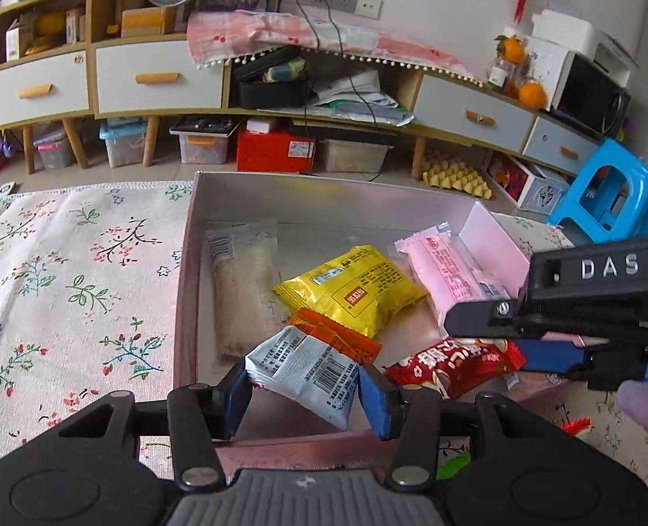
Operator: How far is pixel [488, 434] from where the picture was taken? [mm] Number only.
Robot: 70
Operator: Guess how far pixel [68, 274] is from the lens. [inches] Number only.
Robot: 8.0
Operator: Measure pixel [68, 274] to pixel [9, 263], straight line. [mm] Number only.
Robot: 65
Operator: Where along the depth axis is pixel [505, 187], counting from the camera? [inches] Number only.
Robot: 51.9
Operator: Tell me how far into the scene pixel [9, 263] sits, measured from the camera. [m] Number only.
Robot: 0.195
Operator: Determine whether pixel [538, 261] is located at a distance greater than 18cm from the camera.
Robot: No
